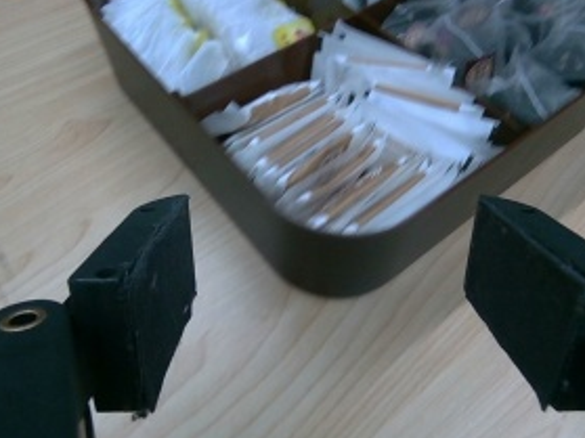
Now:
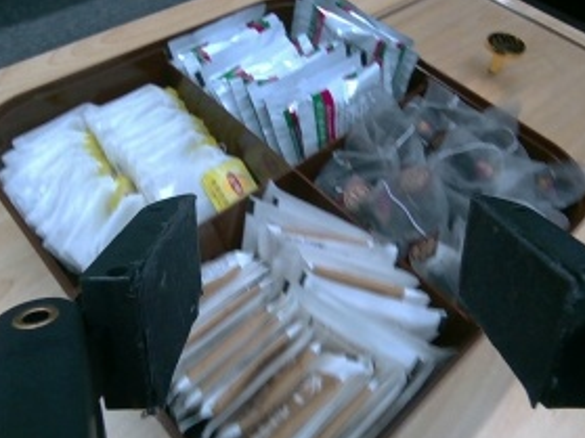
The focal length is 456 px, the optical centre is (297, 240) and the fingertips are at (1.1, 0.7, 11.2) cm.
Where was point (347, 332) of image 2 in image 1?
[405, 135]
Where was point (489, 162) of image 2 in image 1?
[551, 6]
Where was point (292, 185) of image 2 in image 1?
[358, 23]
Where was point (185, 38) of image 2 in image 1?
out of view
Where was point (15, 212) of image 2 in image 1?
[117, 48]
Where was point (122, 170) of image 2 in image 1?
[202, 24]
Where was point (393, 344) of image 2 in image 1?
[447, 144]
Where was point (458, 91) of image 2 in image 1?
out of view
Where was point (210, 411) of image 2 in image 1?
[286, 182]
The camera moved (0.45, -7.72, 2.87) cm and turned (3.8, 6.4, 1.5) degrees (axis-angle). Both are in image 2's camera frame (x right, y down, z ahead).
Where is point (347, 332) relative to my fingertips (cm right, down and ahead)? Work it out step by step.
Match in image 1: (405, 135)
Lens distortion: small
With the camera's turn undone = (405, 135) rotated by (-3.8, -6.4, -1.5) degrees = (349, 166)
Shift in y = 166 - 332 = -166 px
Pixels from centre = 166 - 240 = -74 px
Depth = (focal length * move down - pixels from centre * move ahead) / shift = (456 * (-7.72) - (-74) * 2.87) / (-166) = (-3520.32 - (-212.38)) / (-166) = -3307.94 / (-166) = 19.9 cm
Right of the camera = (x - centre x) * depth / focal length = (347 - 297) * 19.9 / 456 = 2.2 cm
Down from the camera = (y - centre y) * depth / focal length = (332 - 240) * 19.9 / 456 = 4.0 cm
From the fingertips = (right, down, depth) - fingertips = (2.2, 4.0, 19.9) - (1.1, 0.7, 11.2) = (1.1, 3.3, 8.7) cm
Is that point where the fingertips would close? no
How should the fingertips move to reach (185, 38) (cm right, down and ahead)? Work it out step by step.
Match in image 1: out of view, so can't triangulate
Depth by eye: about 29.6 cm
Right of the camera = (x - centre x) * depth / focal length = (185 - 297) * 29.6 / 456 = -7.3 cm
Down from the camera = (y - centre y) * depth / focal length = (38 - 240) * 29.6 / 456 = -13.1 cm
From the fingertips = (right, down, depth) - fingertips = (-7.3, -13.1, 29.6) - (1.1, 0.7, 11.2) = (-8.4, -13.8, 18.4) cm
Is that point where the fingertips would close? no
